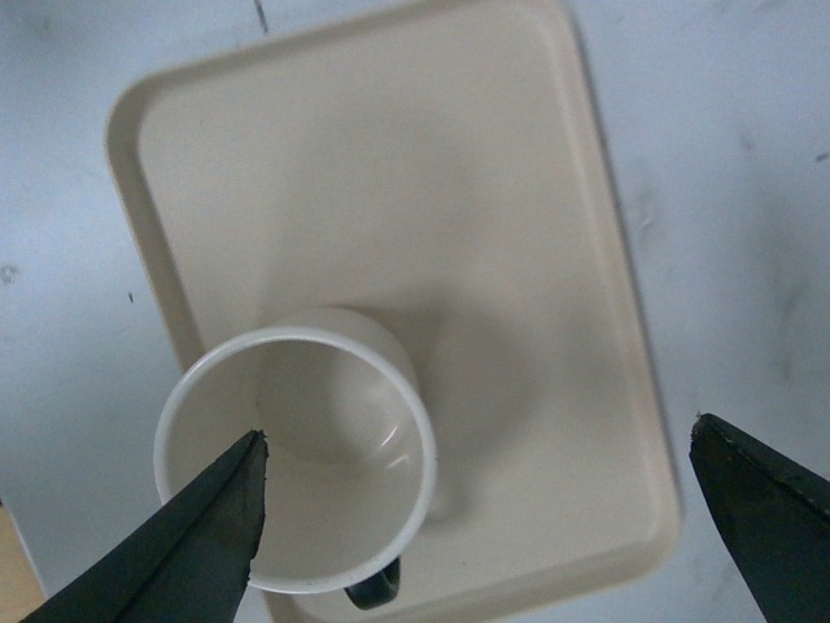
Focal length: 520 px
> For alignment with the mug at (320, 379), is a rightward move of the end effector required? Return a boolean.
false
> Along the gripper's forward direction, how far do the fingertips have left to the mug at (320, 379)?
124 millimeters along the approach axis.
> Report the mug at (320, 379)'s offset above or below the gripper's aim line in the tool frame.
It's 80 millimeters down in the gripper's frame.
